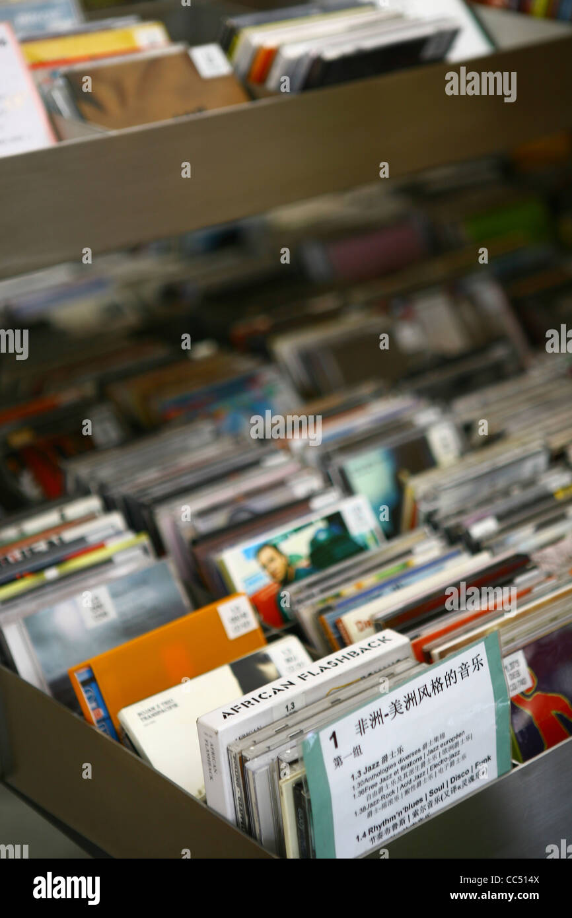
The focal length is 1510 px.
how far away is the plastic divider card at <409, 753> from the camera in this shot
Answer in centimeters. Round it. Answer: 85 centimeters
